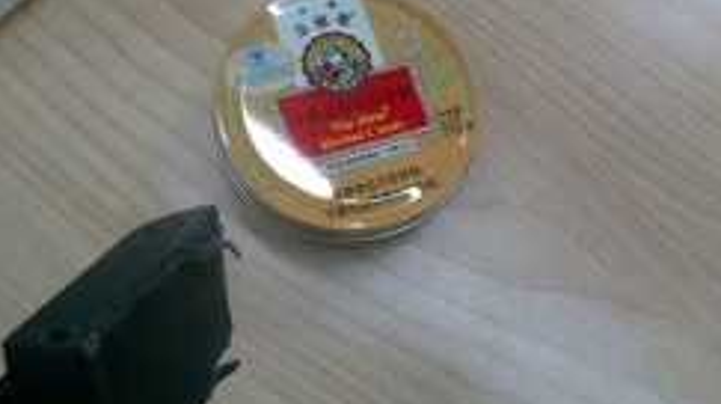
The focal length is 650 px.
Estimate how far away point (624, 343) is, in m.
0.187
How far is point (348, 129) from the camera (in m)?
0.165
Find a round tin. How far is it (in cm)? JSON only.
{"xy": [342, 84], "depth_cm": 16.8}
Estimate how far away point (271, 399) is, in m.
0.166
